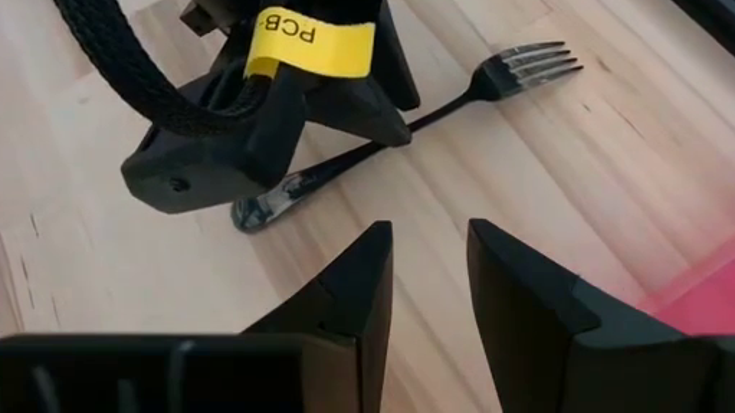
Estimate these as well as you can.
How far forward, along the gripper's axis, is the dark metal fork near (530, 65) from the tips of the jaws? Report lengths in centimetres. Still 15.3 cm.
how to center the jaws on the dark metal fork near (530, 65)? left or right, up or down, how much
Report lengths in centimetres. 6.3 cm to the right and 1.4 cm up to line up with the dark metal fork near (530, 65).
